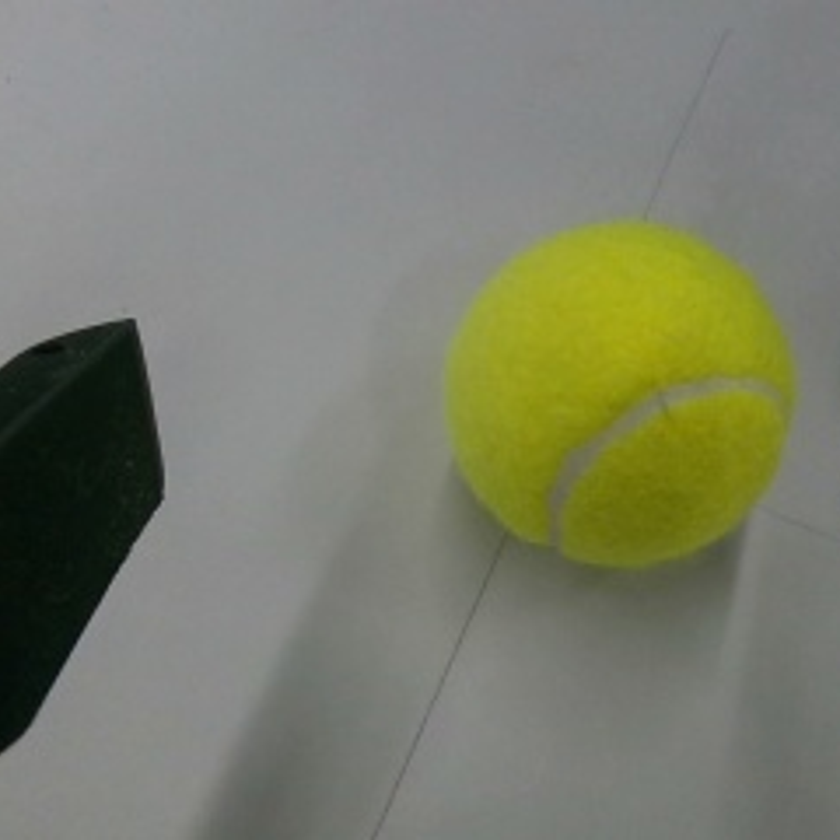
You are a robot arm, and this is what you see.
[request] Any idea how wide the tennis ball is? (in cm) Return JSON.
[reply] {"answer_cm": 6}
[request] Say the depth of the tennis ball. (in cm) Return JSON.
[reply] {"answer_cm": 12}
